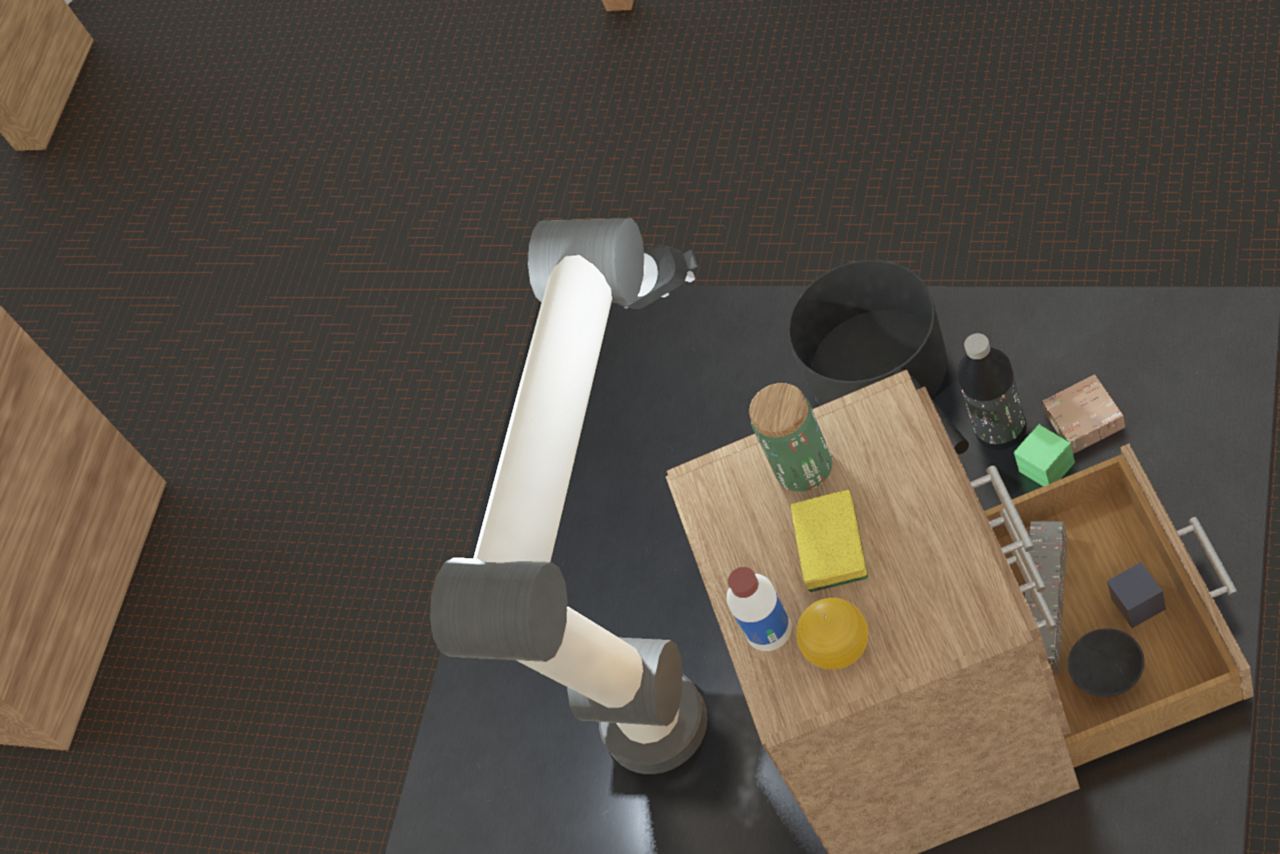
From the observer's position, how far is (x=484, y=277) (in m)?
4.441

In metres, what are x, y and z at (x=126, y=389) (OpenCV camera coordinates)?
(-1.136, -0.083, 4.576)

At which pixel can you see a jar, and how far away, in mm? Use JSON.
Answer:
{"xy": [790, 437], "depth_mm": 2220}

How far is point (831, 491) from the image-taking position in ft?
7.553

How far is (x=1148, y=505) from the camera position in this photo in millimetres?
2535

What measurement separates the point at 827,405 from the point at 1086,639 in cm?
45.6

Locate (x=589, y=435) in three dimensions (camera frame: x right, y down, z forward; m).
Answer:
(-0.072, 0.012, 2.942)

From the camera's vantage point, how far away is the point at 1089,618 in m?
2.548

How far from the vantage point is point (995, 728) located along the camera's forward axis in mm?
2268

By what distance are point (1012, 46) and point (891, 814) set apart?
2395 mm

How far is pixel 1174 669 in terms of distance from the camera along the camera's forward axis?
248.0cm

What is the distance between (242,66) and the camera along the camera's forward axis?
503.7 cm

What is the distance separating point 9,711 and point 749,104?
1.976 m

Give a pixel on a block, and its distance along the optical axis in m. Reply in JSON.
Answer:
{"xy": [1044, 456], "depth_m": 2.647}

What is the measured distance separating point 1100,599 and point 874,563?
454mm

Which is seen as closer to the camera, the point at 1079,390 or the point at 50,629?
the point at 1079,390

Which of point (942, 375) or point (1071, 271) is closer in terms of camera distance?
point (942, 375)

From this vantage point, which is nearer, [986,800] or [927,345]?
[986,800]

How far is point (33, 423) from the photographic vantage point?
13.019 ft
